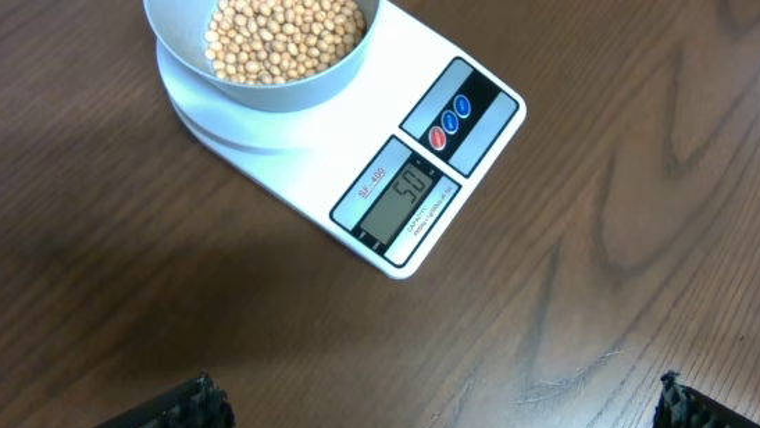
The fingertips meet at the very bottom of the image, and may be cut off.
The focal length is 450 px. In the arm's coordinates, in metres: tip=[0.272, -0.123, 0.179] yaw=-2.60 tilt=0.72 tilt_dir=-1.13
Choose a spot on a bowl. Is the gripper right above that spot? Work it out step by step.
Bowl: pixel (325, 84)
Where the gripper would land: (417, 384)
Offset right in the image ~ -0.053 m
Offset up in the image ~ 0.150 m
Image right, in the arm's axes = (cos(yaw), sin(yaw)) = (cos(-2.60), sin(-2.60)) = (-0.857, -0.516)
Image up, in the arm's axes = (-sin(yaw), cos(yaw)) = (0.516, -0.857)
Move = offset right * image right + offset up * image up = -0.053 * (-0.857, -0.516) + 0.150 * (0.516, -0.857) = (0.123, -0.101) m
Goal = tip + move = (0.272, -0.123) + (0.123, -0.101) = (0.395, -0.224) m
Length of the move = sqrt(0.123**2 + (-0.101)**2) = 0.159 m
Lined up (within 0.02 m)? 0.159 >= 0.02, so no
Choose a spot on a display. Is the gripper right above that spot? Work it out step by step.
Display: pixel (409, 186)
Where the gripper would land: (417, 384)
Offset right in the image ~ -0.008 m
Offset up in the image ~ 0.118 m
Image right, in the arm's axes = (cos(yaw), sin(yaw)) = (cos(-2.60), sin(-2.60)) = (-0.857, -0.516)
Image up, in the arm's axes = (-sin(yaw), cos(yaw)) = (0.516, -0.857)
Move = offset right * image right + offset up * image up = -0.008 * (-0.857, -0.516) + 0.118 * (0.516, -0.857) = (0.068, -0.097) m
Goal = tip + move = (0.272, -0.123) + (0.068, -0.097) = (0.340, -0.220) m
Length of the move = sqrt(0.068**2 + (-0.097)**2) = 0.118 m
Lined up (within 0.02 m)? 0.118 >= 0.02, so no
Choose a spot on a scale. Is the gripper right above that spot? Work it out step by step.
Scale: pixel (375, 160)
Where the gripper would land: (417, 384)
Offset right in the image ~ -0.030 m
Offset up in the image ~ 0.133 m
Image right, in the arm's axes = (cos(yaw), sin(yaw)) = (cos(-2.60), sin(-2.60)) = (-0.857, -0.516)
Image up, in the arm's axes = (-sin(yaw), cos(yaw)) = (0.516, -0.857)
Move = offset right * image right + offset up * image up = -0.030 * (-0.857, -0.516) + 0.133 * (0.516, -0.857) = (0.094, -0.099) m
Goal = tip + move = (0.272, -0.123) + (0.094, -0.099) = (0.366, -0.222) m
Length of the move = sqrt(0.094**2 + (-0.099)**2) = 0.137 m
Lined up (within 0.02 m)? 0.137 >= 0.02, so no
